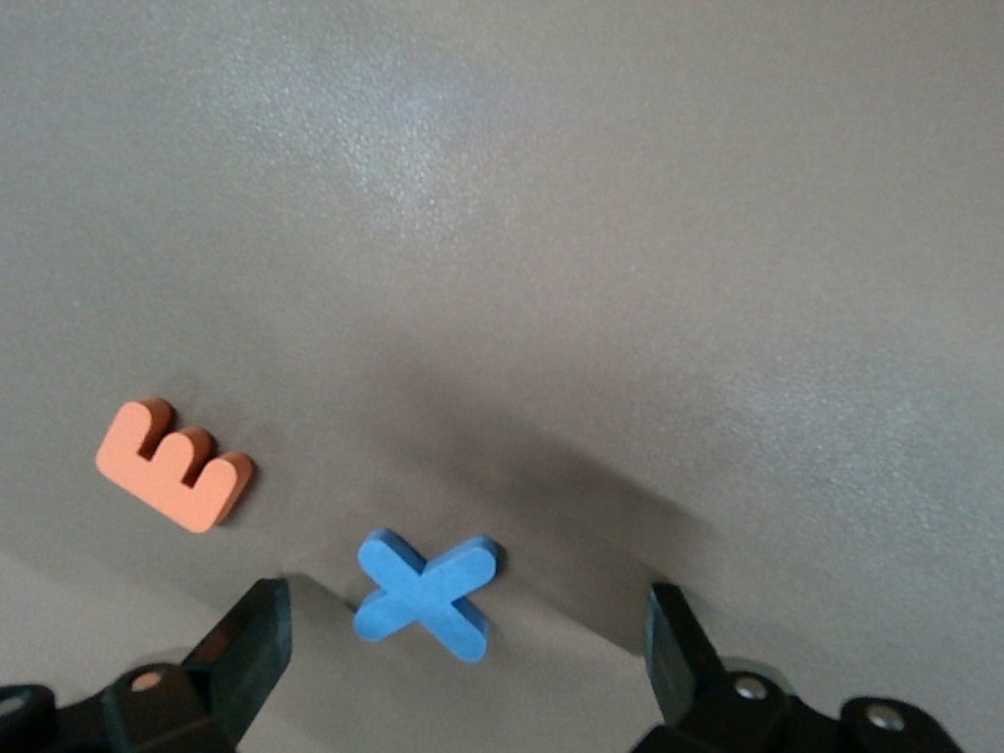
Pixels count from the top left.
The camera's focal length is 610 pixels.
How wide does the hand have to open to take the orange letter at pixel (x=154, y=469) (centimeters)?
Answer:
2 cm.
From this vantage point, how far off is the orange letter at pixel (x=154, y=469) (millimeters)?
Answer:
140 mm.
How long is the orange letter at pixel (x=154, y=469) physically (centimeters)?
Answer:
3 cm.
